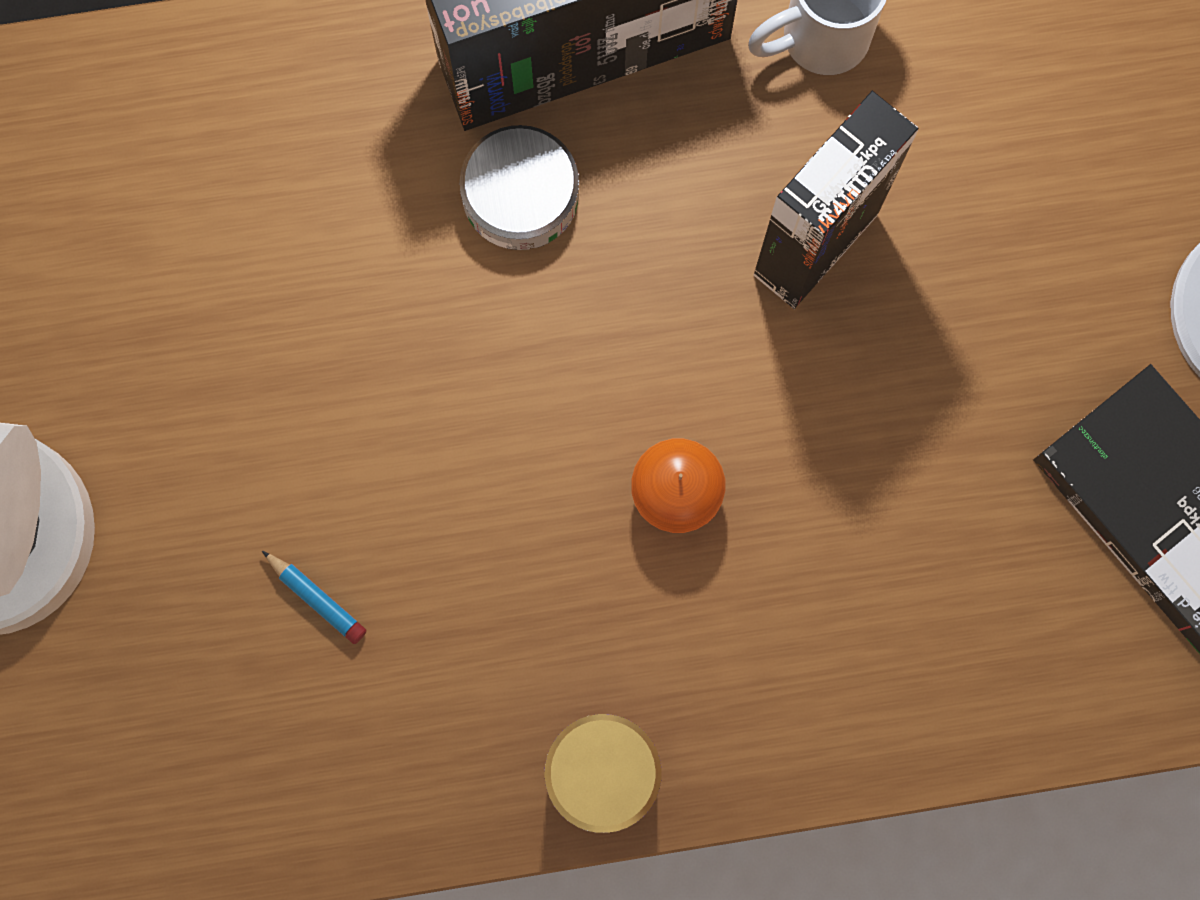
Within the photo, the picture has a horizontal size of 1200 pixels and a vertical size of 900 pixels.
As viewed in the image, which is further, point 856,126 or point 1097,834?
point 1097,834

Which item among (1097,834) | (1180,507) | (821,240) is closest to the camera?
(821,240)

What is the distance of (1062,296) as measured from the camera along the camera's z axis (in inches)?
53.11

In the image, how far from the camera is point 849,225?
49.34 inches

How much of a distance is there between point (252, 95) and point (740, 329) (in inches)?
15.70

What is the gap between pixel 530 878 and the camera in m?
2.130

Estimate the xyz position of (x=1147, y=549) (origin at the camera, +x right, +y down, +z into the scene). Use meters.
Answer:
(0.377, 0.068, 1.286)

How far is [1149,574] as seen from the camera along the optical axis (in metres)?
1.282

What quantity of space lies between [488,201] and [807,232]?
0.253 meters

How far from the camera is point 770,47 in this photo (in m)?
1.355

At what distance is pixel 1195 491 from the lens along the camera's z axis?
1.293 metres

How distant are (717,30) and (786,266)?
0.661 ft

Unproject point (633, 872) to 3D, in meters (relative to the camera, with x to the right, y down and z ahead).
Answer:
(0.038, 0.482, 2.131)

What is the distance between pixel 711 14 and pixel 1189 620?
1.762 ft

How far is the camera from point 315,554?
1.312 m

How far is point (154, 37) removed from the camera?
1385 millimetres

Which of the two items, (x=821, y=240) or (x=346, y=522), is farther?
(x=346, y=522)
